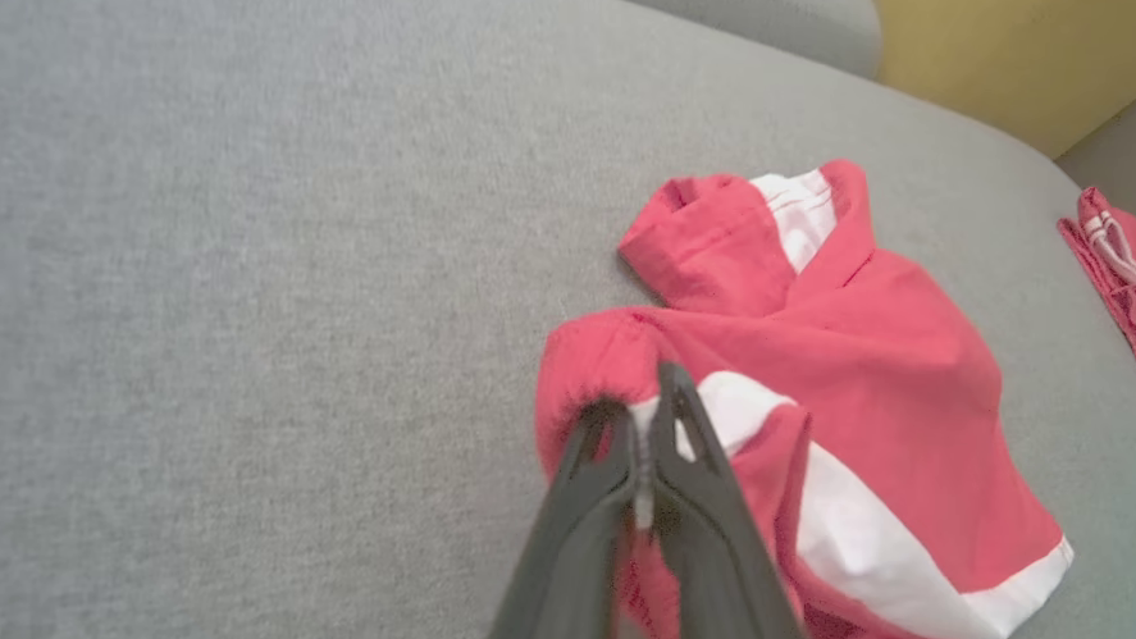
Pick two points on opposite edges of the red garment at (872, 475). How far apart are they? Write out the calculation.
True span: about 21.3 cm
Edges: (621, 244), (1026, 616)
Span in the image = sqrt((1026 - 621)^2 + (616 - 244)^2) = 550 px
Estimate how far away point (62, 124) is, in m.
0.177
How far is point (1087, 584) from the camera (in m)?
0.297
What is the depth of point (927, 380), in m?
0.217
